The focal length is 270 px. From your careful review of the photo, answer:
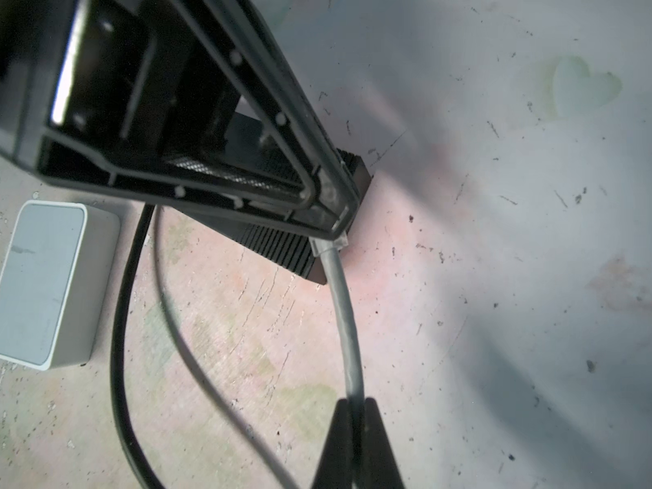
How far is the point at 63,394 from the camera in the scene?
21.3cm

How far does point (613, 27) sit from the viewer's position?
14.1cm

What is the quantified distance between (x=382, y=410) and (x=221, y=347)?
10.5 cm

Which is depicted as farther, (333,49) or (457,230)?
(333,49)

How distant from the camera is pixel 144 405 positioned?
0.621 ft

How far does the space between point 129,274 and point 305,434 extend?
156mm

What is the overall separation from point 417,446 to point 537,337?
0.079 metres

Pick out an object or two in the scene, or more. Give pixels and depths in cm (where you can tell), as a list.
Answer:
- clear plug [330,245]
- grey cable [346,322]
- small white box [44,279]: 20.7 cm

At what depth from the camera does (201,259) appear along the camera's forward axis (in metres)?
0.196

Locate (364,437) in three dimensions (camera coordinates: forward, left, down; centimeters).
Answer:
(7.3, -1.1, 4.9)

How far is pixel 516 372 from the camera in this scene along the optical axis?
0.125m

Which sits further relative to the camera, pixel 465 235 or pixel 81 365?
pixel 81 365

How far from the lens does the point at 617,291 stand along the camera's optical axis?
0.117m

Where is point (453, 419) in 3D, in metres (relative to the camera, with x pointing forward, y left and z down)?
(0.130, -0.064, 0.082)

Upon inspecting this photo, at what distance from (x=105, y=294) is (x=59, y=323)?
29mm

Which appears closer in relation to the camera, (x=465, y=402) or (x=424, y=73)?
(x=465, y=402)

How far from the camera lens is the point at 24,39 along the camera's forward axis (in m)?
0.056

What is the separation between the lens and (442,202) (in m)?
0.152
